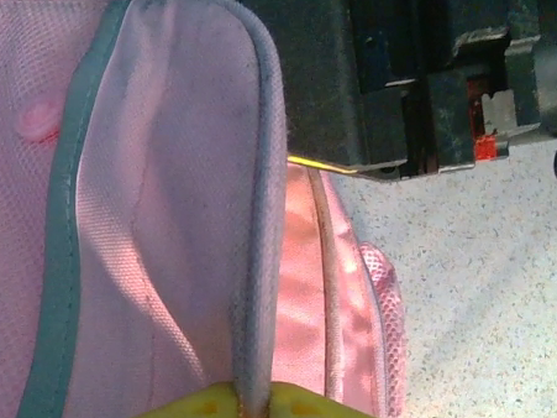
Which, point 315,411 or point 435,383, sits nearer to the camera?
point 315,411

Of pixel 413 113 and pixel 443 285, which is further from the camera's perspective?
pixel 443 285

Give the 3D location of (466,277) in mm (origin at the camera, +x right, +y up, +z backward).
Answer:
(146, -54, -381)

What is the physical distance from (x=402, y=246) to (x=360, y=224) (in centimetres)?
3.8

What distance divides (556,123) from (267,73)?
85mm

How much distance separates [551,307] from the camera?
407 millimetres

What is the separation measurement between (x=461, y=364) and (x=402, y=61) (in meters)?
0.288

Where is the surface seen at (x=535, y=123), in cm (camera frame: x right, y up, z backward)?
(5.8, 1.9, -11.2)

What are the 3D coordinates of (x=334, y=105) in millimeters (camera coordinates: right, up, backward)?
(14, 27, -128)

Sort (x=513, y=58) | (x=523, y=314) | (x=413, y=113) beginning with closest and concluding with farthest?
(x=513, y=58), (x=413, y=113), (x=523, y=314)

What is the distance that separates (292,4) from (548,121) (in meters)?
0.078

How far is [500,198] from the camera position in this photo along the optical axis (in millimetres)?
427

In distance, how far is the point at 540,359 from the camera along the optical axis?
0.383 meters

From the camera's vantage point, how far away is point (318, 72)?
0.129 meters

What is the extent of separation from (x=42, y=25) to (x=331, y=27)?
121 mm

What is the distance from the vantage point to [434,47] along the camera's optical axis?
0.394 ft

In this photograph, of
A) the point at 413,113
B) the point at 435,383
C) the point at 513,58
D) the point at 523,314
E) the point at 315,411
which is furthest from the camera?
the point at 523,314

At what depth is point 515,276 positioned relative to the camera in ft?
1.321

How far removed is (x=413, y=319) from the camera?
34.7 centimetres

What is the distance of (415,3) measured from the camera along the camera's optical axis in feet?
0.412

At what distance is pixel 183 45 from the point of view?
5.49 inches

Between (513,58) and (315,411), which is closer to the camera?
(315,411)

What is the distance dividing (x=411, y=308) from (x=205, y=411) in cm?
29.7
